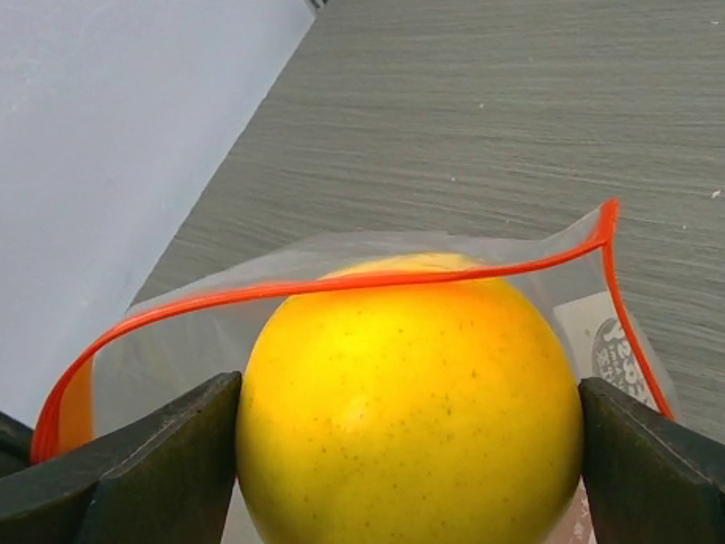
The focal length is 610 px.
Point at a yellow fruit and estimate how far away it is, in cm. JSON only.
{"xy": [410, 415], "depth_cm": 11.3}
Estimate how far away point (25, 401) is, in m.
0.597
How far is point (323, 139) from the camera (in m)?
0.567
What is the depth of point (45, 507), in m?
0.071
